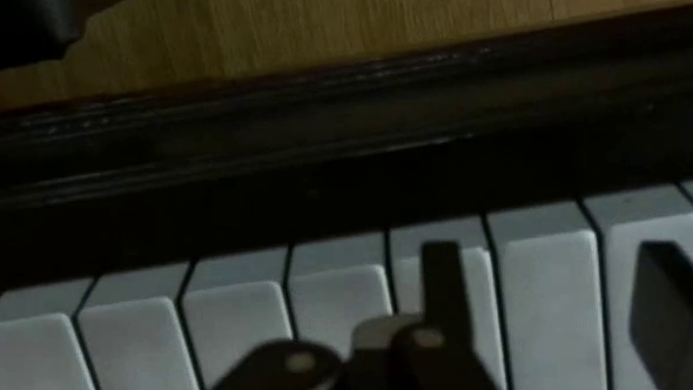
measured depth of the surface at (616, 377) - 0.20 meters
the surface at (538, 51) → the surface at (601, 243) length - 0.07 meters
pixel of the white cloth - not in this picture
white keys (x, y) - (552, 304)
